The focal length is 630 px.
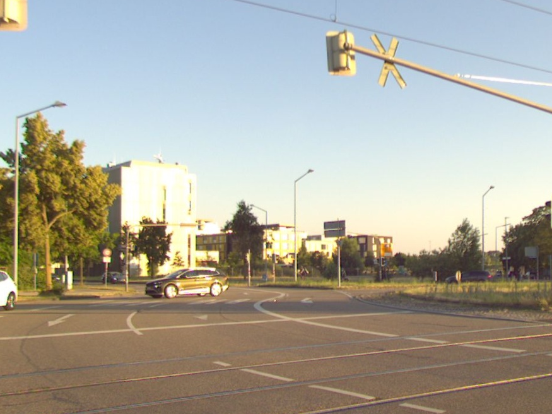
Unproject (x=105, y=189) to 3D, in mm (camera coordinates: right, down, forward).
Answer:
(-10735, -1012, 41893)

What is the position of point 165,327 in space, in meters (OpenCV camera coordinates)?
(-2.79, 3.00, 16.32)

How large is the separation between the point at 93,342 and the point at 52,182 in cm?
2629

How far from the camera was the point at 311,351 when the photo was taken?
10.6 meters

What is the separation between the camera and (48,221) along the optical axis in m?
43.4

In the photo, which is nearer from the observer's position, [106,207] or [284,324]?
[284,324]

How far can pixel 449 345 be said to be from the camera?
10669mm

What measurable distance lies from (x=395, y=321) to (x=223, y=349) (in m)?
6.37

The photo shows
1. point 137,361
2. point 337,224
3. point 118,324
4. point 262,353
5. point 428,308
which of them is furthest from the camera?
point 337,224

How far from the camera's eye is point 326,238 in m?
46.9

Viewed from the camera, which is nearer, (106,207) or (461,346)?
(461,346)

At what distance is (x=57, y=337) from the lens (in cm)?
1443

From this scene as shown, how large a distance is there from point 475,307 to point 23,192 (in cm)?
2848

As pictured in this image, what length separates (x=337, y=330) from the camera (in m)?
14.0

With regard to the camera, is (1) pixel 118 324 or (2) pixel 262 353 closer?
(2) pixel 262 353

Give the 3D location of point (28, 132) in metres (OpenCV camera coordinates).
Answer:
(-14.64, -4.22, 39.87)

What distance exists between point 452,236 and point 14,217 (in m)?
52.8

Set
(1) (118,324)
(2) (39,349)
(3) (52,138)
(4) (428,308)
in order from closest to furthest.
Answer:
(2) (39,349) < (1) (118,324) < (4) (428,308) < (3) (52,138)

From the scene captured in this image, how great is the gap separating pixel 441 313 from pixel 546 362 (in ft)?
30.2

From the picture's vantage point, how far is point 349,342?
1167cm

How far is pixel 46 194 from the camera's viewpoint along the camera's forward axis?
38495 millimetres

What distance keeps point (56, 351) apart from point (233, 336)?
11.8 ft

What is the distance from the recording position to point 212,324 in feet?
55.1
